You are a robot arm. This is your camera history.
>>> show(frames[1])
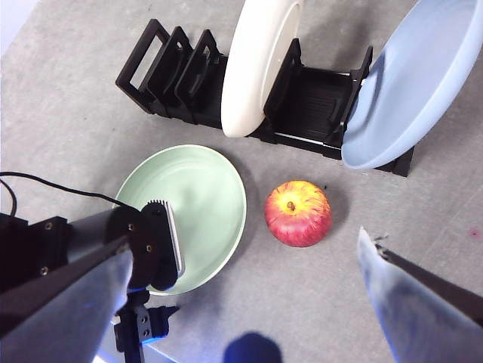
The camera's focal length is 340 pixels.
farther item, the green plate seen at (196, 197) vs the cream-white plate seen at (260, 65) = The green plate.
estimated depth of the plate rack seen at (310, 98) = 46.6 centimetres.
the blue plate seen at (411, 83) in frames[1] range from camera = 34.9 centimetres.
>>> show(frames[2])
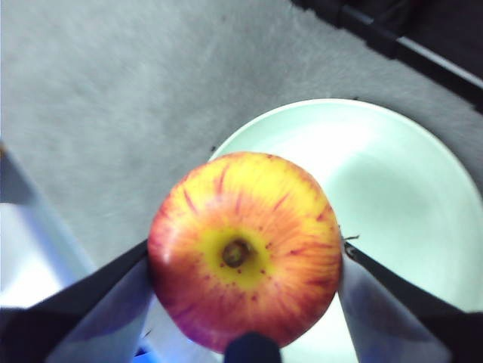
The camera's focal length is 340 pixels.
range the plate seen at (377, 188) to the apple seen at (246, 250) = 15.9 centimetres.
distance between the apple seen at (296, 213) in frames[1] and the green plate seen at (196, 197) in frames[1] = 17.0 centimetres.
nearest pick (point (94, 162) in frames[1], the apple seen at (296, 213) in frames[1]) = The apple seen at (296, 213) in frames[1].
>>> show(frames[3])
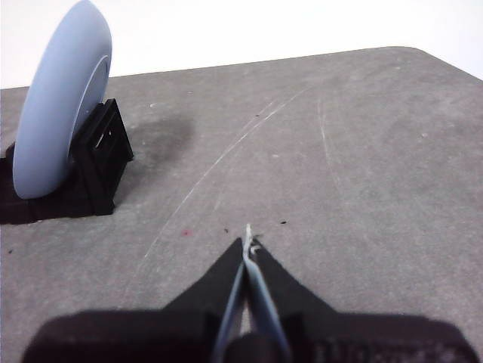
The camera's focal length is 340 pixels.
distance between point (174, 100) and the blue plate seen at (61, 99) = 34.2 centimetres.
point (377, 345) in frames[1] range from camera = 34.4 centimetres.
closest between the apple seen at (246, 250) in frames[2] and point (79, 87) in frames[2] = The apple seen at (246, 250) in frames[2].
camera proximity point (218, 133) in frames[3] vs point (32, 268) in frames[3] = Point (32, 268) in frames[3].
